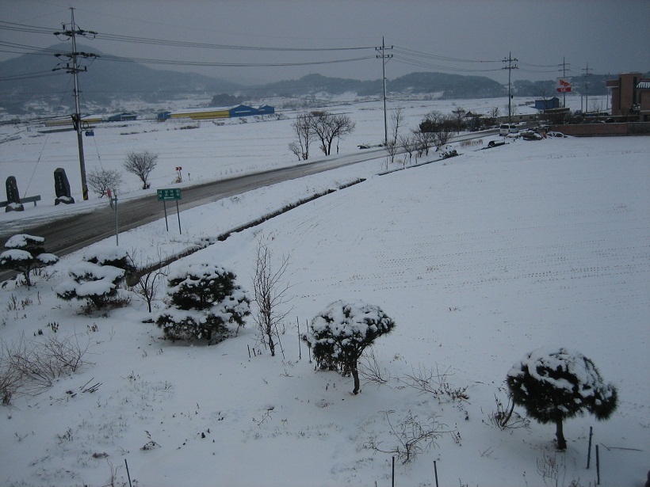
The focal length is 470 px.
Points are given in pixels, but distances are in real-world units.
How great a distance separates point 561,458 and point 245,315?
624cm

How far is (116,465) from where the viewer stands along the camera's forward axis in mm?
5969

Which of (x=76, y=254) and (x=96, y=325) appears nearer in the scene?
(x=96, y=325)

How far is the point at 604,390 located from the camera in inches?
236

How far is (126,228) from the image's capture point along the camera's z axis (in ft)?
64.3

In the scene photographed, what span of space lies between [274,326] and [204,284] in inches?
102

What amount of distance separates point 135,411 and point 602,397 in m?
6.57

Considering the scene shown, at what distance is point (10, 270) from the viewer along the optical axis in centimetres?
1500

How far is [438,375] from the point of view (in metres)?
8.64

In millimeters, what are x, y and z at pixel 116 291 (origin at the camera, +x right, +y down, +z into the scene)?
(-5088, 1178, 11344)

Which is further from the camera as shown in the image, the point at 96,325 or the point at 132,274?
the point at 132,274

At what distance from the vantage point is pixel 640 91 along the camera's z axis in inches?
2515

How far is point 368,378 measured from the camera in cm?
834

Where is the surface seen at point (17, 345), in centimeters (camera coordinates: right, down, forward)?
(-632, 210, 958)

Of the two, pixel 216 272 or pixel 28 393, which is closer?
pixel 28 393

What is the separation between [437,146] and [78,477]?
4214 centimetres

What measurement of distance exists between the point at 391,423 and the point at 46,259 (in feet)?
35.7

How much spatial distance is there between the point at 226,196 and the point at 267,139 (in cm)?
4506

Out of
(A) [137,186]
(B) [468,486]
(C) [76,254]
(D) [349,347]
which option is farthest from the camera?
(A) [137,186]

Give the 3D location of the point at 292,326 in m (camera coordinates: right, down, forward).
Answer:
(-0.81, 2.09, 11.69)

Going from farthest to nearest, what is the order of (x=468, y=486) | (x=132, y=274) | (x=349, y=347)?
1. (x=132, y=274)
2. (x=349, y=347)
3. (x=468, y=486)

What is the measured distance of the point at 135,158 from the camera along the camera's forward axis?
33.8 m

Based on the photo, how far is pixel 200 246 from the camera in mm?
18672
